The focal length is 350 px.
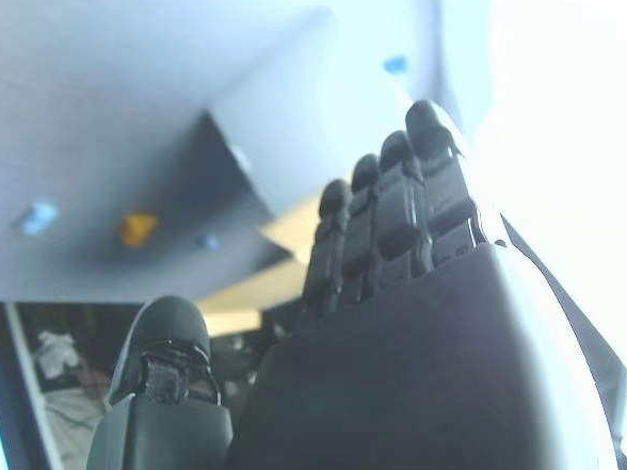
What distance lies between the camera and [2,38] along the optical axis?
21.6cm

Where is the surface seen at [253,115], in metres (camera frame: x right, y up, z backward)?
(-0.052, 0.104, -0.313)

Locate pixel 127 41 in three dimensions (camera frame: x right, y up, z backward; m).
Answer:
(-0.130, 0.136, -0.254)

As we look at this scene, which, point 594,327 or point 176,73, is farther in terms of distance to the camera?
point 594,327

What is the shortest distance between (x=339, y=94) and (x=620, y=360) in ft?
1.699

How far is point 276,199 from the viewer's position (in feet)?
0.953

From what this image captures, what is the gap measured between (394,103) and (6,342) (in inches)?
29.48

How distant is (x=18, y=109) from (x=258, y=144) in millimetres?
168

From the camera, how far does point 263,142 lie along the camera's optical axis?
0.999ft

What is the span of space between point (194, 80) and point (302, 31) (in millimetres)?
103

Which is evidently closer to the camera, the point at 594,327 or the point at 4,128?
the point at 4,128

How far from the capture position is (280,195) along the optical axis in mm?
290

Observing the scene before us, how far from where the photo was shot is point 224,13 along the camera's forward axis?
0.889 ft

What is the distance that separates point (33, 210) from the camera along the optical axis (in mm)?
335

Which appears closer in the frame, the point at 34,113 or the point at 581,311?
the point at 34,113

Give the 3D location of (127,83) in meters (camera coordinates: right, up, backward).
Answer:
(-0.142, 0.116, -0.279)

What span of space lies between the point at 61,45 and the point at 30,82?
3.5cm

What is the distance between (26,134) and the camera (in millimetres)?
274

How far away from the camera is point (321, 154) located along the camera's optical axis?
0.936ft

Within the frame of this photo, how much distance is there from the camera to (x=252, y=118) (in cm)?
31.3

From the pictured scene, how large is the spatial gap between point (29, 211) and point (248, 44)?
0.253 metres
